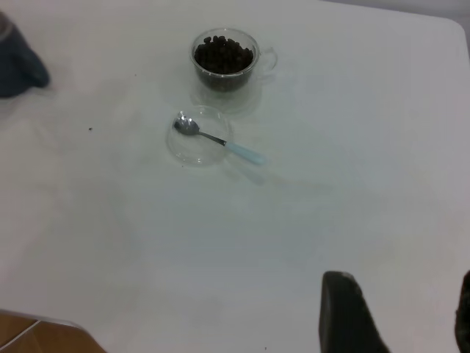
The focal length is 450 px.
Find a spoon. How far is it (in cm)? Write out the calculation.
Position in the image: (185, 125)
Endpoints: (175, 119), (257, 164)
Apparent span = sqrt((257 - 175)^2 + (164 - 119)^2) = 94 px
True span: about 12.5 cm
Depth = focal length * true span / apparent span = 450 * 12.5 / 94 = 59.8 cm
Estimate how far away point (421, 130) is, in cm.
59.4
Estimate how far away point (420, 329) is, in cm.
45.5
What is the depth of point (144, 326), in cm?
44.9
